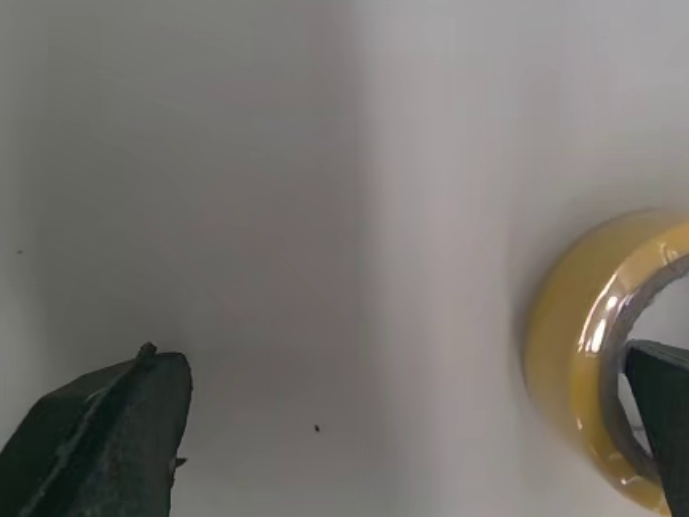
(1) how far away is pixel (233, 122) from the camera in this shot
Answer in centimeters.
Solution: 9.3
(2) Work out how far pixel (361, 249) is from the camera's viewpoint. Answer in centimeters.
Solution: 9.9
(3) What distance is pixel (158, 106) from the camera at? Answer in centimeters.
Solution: 9.1
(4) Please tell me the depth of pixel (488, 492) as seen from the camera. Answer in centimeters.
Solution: 10.7
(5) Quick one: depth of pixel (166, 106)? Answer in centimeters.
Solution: 9.1
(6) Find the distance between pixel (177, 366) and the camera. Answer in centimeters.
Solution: 9.3
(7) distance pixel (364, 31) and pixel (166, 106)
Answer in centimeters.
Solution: 3.1
